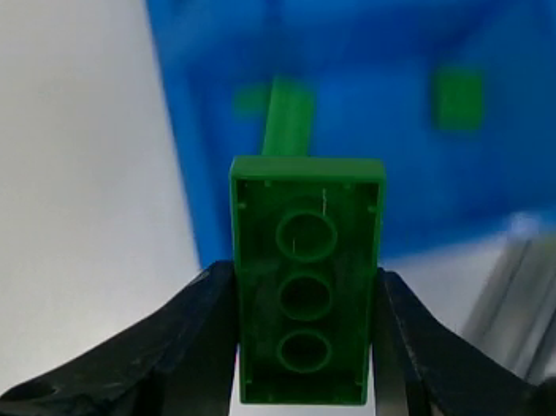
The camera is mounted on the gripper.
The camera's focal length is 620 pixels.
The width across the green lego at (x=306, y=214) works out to 0.030 m.
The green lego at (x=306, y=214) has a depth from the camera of 0.127 m.
